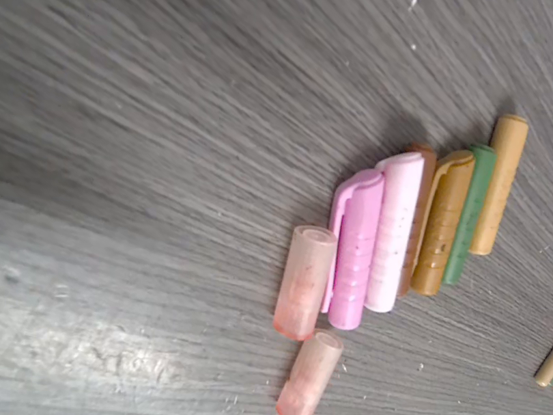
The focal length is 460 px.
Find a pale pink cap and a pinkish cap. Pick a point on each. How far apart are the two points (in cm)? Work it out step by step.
Pale pink cap: pixel (319, 351), depth ≈ 18.3 cm
Pinkish cap: pixel (356, 208), depth ≈ 15.8 cm
Offset in the image plane ≈ 5.2 cm
Depth offset = 18.3 − 15.8 = 2.5 cm
Total distance = √(offset in the image plane² + depth offset²) = √(5.2² + 2.5²) = 5.8 cm
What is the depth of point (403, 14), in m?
0.146
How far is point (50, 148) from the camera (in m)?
0.108
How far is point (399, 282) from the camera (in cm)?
18.8
